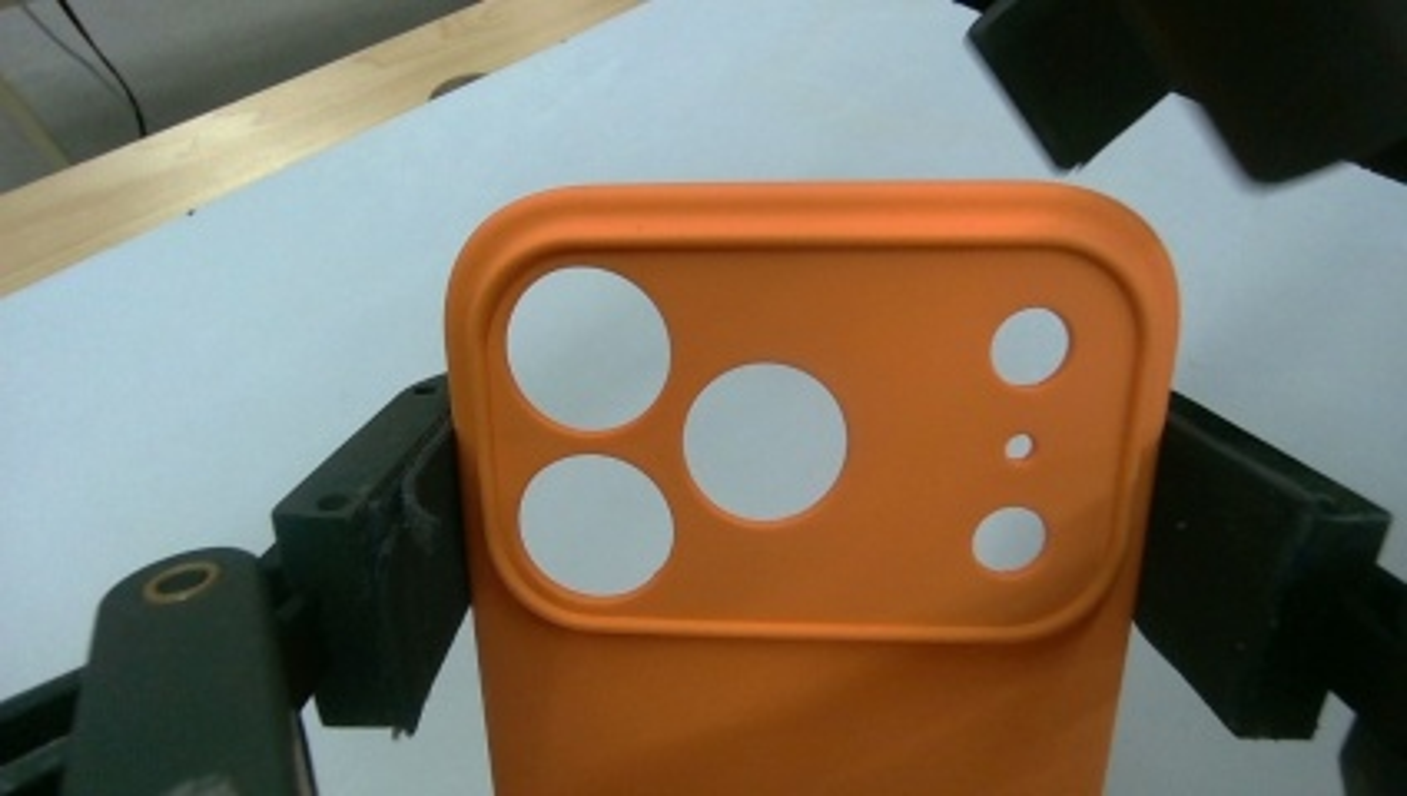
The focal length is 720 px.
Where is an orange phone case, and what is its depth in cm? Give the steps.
Position in the image: (824, 661)
Opposite edges: (466, 489), (1149, 489)
Size in the image = 1149 - 466 = 683 px
True size: about 7.7 cm
Distance = focal length * true size / size in the image = 720 * 7.7 / 683 = 8.1 cm
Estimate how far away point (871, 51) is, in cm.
39.1
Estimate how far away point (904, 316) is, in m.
0.075
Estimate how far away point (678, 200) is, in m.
0.073
